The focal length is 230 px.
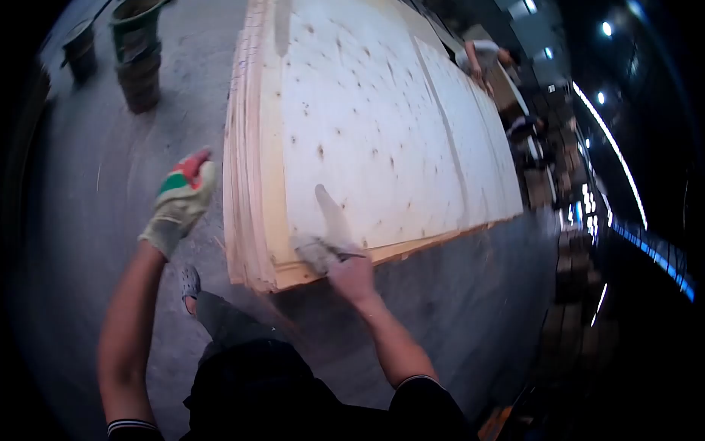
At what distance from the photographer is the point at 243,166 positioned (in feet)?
2.093

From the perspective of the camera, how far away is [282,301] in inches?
49.03

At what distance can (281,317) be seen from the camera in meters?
1.239

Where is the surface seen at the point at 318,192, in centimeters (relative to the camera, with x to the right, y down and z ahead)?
(-7.9, -6.6, 53.3)

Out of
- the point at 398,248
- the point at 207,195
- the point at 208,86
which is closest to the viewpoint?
the point at 207,195

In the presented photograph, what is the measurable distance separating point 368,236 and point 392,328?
27.9cm

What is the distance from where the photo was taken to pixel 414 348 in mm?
356

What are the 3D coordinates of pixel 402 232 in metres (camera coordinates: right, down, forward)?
(0.150, 0.037, 0.687)

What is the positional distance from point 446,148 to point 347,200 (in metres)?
0.639

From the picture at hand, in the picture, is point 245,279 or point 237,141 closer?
point 237,141

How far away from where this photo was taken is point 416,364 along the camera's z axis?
34.9 centimetres

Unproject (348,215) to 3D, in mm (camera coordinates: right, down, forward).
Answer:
(-9, -13, 574)

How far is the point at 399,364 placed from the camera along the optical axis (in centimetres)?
35.3

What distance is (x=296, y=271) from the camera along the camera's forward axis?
476mm

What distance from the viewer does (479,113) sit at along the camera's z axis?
1.421 m

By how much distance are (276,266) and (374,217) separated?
0.297m

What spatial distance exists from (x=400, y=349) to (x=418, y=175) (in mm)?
593

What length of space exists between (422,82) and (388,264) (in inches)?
52.32

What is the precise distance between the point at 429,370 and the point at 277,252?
38.3 centimetres

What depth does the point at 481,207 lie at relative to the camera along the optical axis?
111.7cm

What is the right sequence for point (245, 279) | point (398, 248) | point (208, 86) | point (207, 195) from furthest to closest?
1. point (208, 86)
2. point (245, 279)
3. point (398, 248)
4. point (207, 195)

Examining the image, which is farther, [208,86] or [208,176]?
[208,86]

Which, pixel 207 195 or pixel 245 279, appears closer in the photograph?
pixel 207 195
